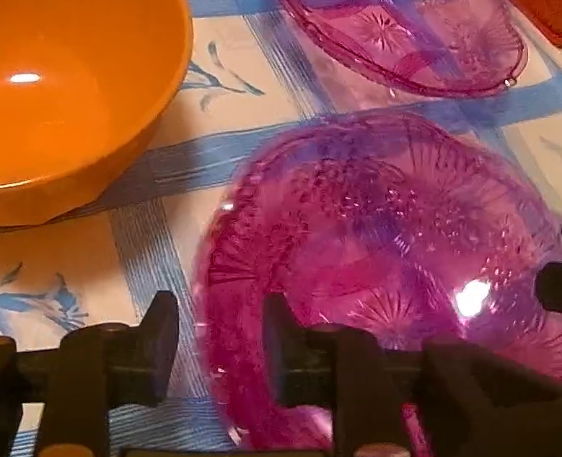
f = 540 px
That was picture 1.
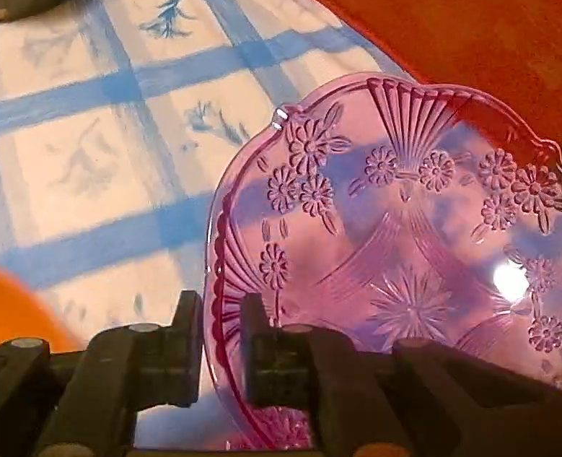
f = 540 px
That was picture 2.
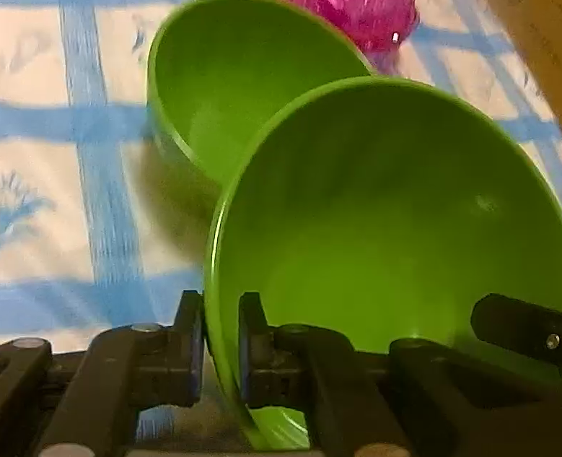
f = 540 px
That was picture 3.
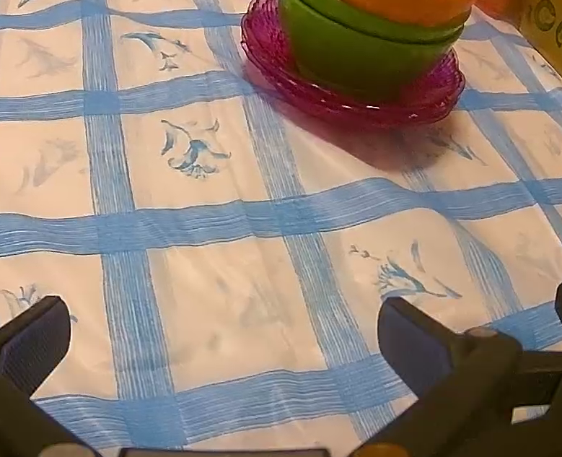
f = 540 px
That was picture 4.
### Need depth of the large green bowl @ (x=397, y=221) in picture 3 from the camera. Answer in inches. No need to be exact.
8 inches

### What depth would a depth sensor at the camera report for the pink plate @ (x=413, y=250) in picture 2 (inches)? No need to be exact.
9 inches

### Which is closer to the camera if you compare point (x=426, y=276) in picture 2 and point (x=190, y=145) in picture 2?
Point (x=426, y=276) in picture 2

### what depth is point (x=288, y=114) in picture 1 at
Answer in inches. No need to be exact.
11 inches

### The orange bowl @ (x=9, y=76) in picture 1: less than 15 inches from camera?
Yes

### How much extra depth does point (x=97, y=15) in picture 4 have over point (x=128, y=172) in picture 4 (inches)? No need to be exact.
3 inches

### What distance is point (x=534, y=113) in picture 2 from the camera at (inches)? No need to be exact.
15 inches

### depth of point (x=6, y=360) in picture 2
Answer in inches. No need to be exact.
3 inches

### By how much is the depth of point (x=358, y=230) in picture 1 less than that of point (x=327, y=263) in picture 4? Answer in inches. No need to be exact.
3 inches

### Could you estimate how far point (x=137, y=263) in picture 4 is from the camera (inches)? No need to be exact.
12 inches

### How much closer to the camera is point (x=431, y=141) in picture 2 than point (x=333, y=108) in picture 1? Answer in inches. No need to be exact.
3 inches

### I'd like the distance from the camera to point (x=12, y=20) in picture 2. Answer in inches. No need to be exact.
15 inches

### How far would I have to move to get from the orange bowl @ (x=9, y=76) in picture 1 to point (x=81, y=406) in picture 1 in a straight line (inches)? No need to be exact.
8 inches

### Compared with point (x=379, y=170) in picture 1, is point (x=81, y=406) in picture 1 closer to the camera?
Yes

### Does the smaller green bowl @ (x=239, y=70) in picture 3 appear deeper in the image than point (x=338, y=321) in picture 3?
Yes

